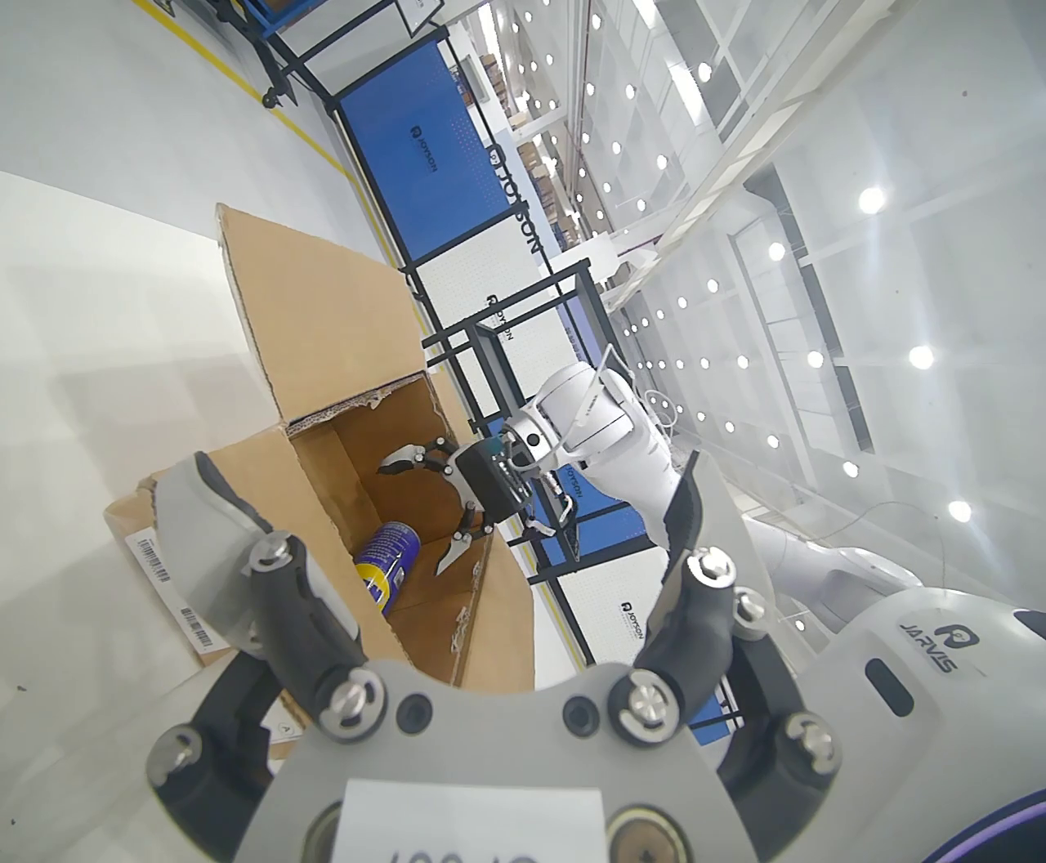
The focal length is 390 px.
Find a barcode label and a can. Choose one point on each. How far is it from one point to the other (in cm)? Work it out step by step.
Barcode label: at (143, 543), depth ≈ 24.9 cm
Can: at (386, 558), depth ≈ 43.1 cm
Offset across the image ≈ 13.0 cm
Depth offset = 43.1 - 24.9 = 18.2 cm
Straight-line distance = sqrt(offset across the image^2 + depth offset^2) = sqrt(13.0^2 + 18.2^2) = 22.4 cm
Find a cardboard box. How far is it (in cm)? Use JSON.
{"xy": [328, 319], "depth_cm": 28.0}
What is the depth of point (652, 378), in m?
6.577
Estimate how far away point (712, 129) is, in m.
3.977
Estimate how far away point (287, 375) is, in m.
0.224
